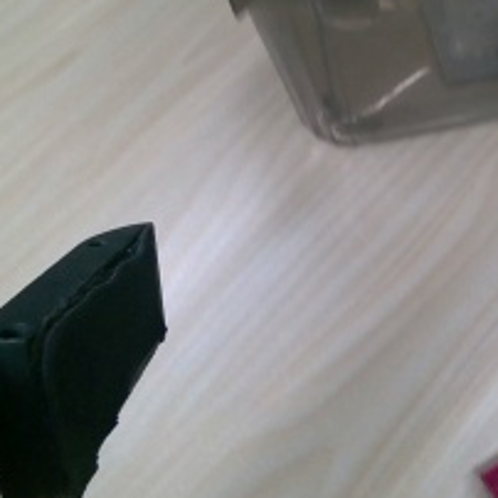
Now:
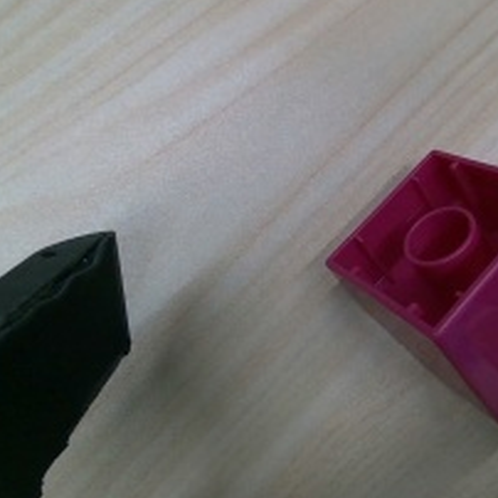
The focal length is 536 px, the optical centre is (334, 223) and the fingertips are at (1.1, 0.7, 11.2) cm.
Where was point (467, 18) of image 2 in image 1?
[483, 309]
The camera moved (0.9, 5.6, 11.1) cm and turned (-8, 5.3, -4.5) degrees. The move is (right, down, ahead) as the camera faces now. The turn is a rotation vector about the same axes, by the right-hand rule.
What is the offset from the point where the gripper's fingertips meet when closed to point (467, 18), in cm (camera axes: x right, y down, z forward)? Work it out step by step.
Match in image 1: (483, 309)
Lens distortion: small
Corrected for the turn = (483, 309) rotated by (8, -5.3, 4.5) degrees = (425, 242)
Parallax in y = 242 − 18 = 224 px
Pixels from centre = 242 − 223 = 19 px
Depth = (focal length × move down − pixels from centre × move ahead) ÷ parallax = (536 × 5.6 − 19 × 11.1) ÷ 224 = (3001.6 − 210.9) ÷ 224 = 2790.7 ÷ 224 = 12.5 cm
Right of the camera = (x − centre x) × depth ÷ focal length = (467 − 334) × 12.5 ÷ 536 = 3.1 cm
Down from the camera = (y − centre y) × depth ÷ focal length = (18 − 223) × 12.5 ÷ 536 = -4.8 cm
From the fingertips = (right, down, depth) − fingertips = (3.1, -4.8, 12.5) − (1.1, 0.7, 11.2) = (2.0, -5.5, 1.3) cm
Is that point where the fingertips would close? no
